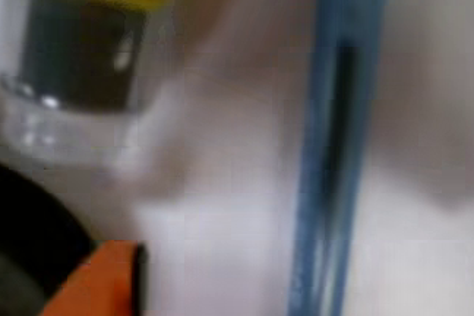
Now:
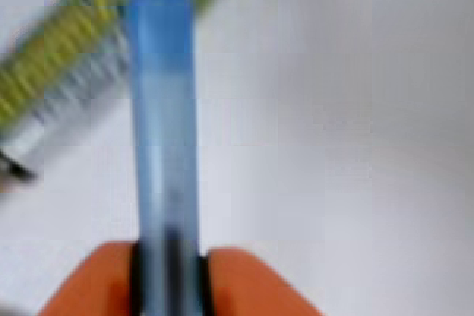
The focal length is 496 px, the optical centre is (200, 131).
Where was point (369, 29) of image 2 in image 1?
out of view
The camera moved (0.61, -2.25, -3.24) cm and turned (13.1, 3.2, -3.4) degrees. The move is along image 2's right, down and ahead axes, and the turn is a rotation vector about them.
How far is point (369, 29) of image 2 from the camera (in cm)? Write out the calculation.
In image 1: out of view, so can't triangulate
Depth ≈ 15.9 cm
